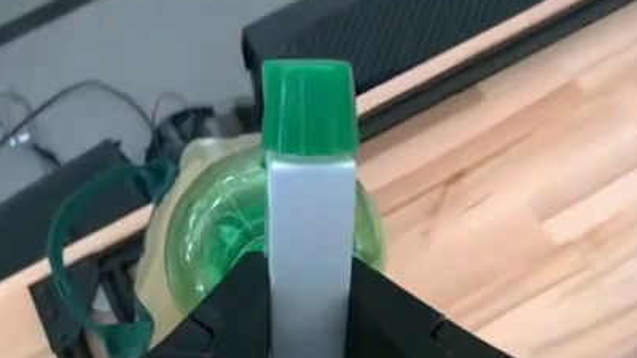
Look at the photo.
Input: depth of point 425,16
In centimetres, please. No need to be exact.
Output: 71 cm
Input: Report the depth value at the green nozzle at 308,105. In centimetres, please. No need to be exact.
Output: 8 cm
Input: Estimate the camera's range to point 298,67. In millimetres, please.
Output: 83 mm
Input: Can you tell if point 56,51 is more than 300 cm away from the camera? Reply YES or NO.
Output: NO
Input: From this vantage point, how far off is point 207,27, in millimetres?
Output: 1488 mm
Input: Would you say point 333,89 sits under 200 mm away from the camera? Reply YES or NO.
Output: YES
